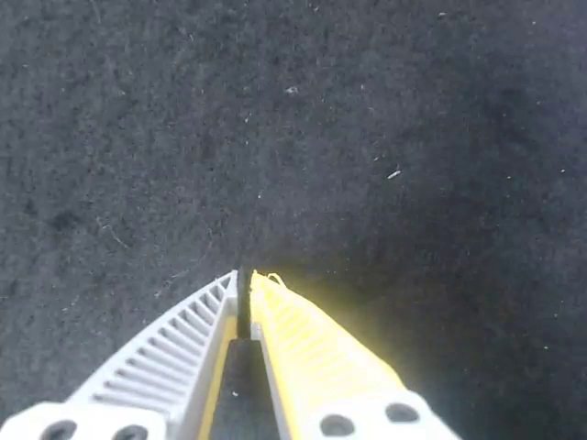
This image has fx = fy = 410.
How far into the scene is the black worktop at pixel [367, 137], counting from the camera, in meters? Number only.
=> 0.150
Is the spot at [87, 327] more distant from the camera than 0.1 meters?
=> yes
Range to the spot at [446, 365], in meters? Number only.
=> 0.138
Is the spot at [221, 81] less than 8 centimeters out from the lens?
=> no
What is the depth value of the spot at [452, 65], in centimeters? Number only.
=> 15.3
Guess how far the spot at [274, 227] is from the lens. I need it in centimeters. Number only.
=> 14.7
